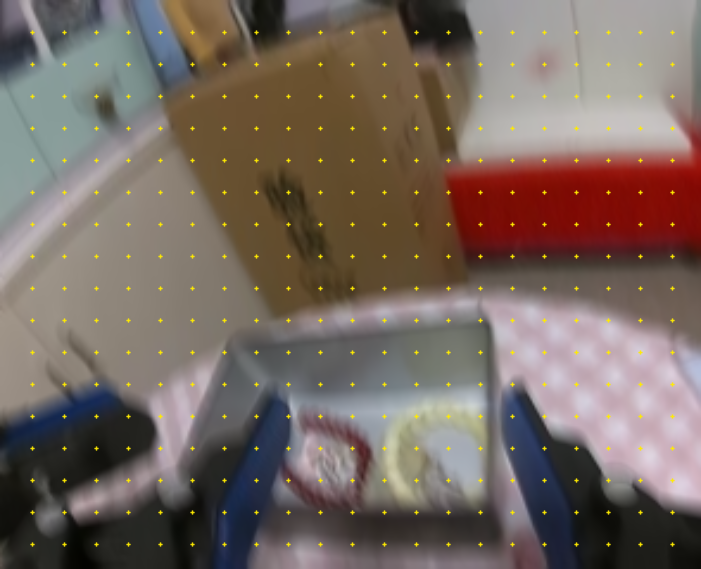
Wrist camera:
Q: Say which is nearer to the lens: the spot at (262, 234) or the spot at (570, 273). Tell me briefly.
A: The spot at (262, 234).
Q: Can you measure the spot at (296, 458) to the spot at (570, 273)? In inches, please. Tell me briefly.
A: About 46.9 inches apart.
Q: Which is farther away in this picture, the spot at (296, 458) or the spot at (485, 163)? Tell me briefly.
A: The spot at (485, 163) sits farther back.
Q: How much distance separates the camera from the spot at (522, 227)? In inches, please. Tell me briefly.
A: I'd say 46.5 inches.
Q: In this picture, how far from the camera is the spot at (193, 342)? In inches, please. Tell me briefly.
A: About 38.8 inches.
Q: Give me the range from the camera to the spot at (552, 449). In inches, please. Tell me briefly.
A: About 3.2 inches from the camera.
